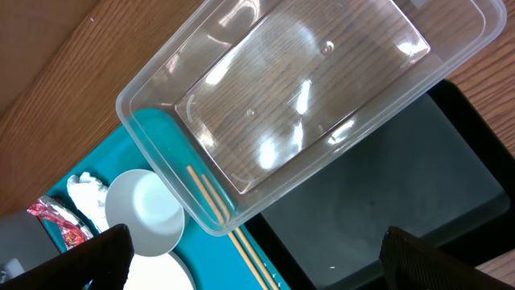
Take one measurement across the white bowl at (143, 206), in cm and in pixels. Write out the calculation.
Real size: about 12.1 cm
Opposite edges: (116, 179), (171, 248)
Size in pixels = sqrt((171 - 116)^2 + (248 - 179)^2) = 88 px
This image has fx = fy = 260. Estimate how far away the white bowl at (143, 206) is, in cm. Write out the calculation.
Depth = focal length * real size / size in pixels = 260 * 12.1 / 88 = 35.8 cm
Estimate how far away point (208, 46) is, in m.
0.297
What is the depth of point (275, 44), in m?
0.324
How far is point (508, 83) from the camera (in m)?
0.272
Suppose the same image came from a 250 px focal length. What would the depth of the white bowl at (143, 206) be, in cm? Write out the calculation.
Depth = focal length * real size / size in pixels = 250 * 12.1 / 88 = 34.4 cm
